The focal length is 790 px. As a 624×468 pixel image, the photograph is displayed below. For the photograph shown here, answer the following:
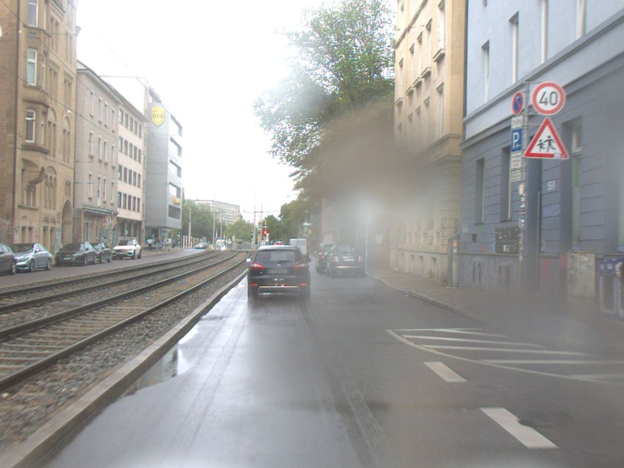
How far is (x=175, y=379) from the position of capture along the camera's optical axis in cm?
929

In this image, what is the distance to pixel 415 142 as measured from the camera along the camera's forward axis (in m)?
37.7

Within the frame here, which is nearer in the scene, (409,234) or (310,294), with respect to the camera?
(310,294)

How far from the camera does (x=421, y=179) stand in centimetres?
3575

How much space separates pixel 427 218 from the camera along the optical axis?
35.2 m

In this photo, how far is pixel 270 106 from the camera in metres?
53.8

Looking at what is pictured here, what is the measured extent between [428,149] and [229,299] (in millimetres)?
15199

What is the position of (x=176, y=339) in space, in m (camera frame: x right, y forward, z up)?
(-2.24, 12.91, -1.66)

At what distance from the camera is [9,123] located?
48.6m

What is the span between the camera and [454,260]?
85.6ft

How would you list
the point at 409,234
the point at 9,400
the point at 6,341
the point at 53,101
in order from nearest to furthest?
the point at 9,400, the point at 6,341, the point at 409,234, the point at 53,101

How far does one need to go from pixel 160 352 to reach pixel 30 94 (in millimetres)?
43073

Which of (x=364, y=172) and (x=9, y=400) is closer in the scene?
(x=9, y=400)

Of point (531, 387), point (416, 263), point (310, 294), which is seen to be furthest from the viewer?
point (416, 263)

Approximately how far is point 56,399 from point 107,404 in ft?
1.63

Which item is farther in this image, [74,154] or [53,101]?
[74,154]

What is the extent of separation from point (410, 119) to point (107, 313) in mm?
25190

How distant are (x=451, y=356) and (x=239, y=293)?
13.1 metres

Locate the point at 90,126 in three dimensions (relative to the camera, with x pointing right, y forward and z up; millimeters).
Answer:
(-18880, 67102, 8751)

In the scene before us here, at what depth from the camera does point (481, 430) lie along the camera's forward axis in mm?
6811

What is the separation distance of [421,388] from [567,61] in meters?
11.4

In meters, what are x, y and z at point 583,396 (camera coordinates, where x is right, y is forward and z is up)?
(2.86, 8.30, -1.63)

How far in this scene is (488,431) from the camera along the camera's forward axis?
270 inches
